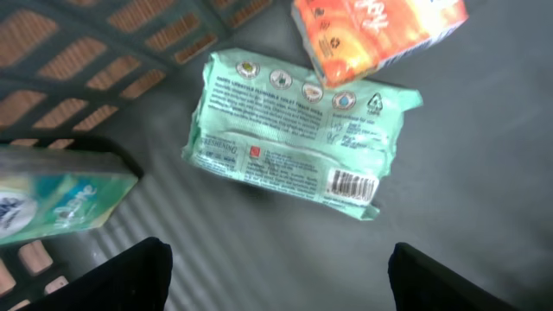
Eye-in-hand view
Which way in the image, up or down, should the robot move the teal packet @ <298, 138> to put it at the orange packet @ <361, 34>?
Up.

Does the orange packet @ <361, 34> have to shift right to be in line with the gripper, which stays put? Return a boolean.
False

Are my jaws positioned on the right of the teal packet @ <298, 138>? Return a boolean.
False

